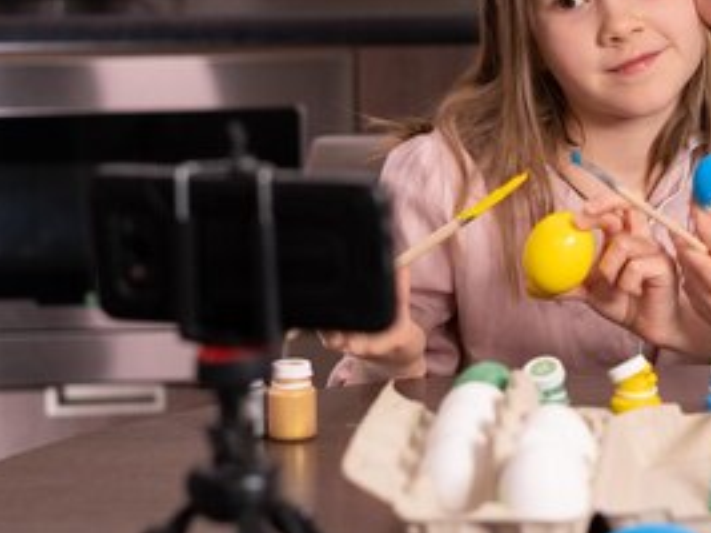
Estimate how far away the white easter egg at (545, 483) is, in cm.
127.2
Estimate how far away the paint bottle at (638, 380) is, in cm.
150.0
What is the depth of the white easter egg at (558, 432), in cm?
132.7
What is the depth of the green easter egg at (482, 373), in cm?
151.8
